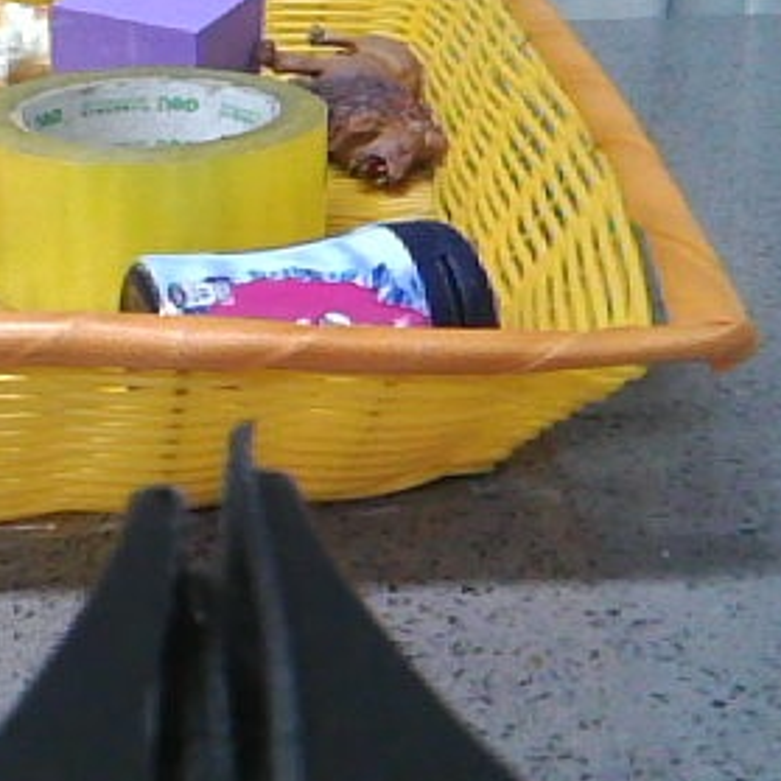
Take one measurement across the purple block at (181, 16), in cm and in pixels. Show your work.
Actual size ≈ 7.8 cm
Edge pixels: (51, 16), (261, 16)
Size in pixels = 261 - 51 = 210 px
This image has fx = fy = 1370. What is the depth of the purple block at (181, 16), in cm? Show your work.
Depth = focal length * actual size / size in pixels = 1370 * 7.8 / 210 = 50.9 cm
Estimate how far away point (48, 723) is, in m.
0.08
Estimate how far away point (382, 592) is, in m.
0.28
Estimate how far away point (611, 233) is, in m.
0.32
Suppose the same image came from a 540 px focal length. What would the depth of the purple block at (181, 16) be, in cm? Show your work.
Depth = focal length * actual size / size in pixels = 540 * 7.8 / 210 = 20.1 cm
